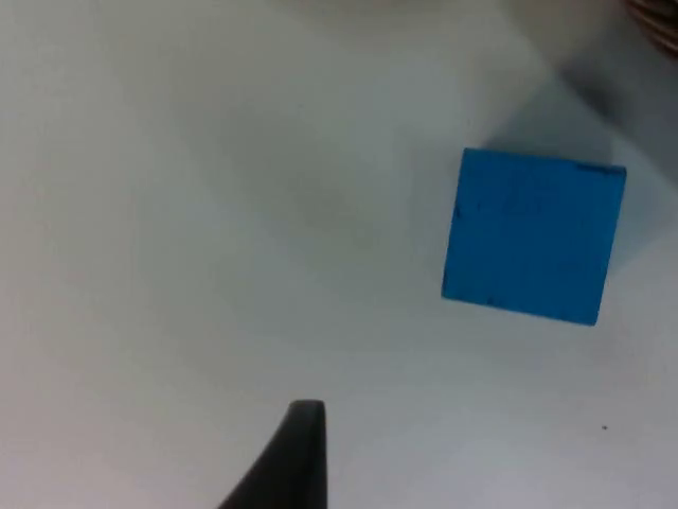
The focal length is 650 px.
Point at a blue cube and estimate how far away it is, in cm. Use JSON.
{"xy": [535, 217], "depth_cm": 20.0}
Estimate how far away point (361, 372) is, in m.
0.277
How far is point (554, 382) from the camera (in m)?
0.253
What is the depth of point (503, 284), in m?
0.206
